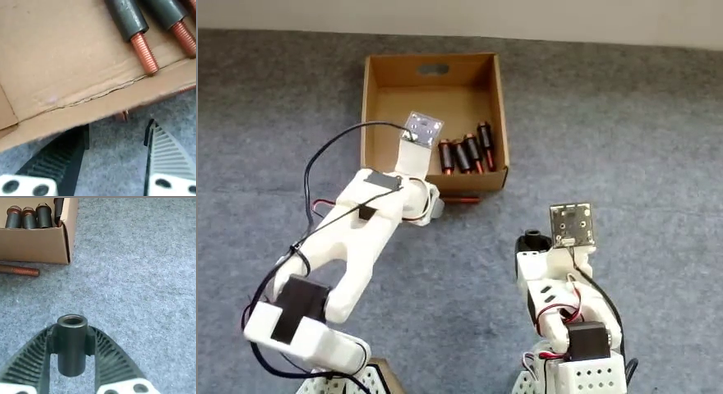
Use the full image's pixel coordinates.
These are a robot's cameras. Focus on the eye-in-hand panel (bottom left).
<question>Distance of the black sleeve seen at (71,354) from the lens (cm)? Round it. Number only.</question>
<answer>11</answer>
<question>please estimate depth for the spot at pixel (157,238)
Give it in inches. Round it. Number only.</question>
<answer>9</answer>
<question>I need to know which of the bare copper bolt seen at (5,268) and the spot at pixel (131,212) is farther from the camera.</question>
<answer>spot at pixel (131,212)</answer>
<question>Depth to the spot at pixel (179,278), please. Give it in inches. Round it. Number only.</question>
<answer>8</answer>
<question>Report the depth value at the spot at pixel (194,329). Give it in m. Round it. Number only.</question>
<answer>0.19</answer>
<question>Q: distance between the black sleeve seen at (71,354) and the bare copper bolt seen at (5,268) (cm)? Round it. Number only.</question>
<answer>14</answer>
